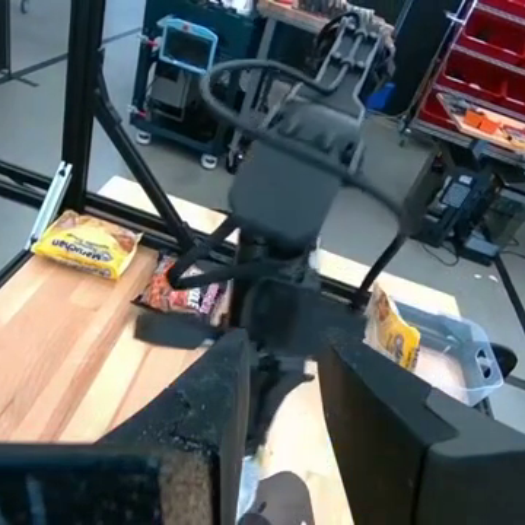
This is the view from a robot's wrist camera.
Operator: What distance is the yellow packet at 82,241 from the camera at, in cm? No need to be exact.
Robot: 73 cm
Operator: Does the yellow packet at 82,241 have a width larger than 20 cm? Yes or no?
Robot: no
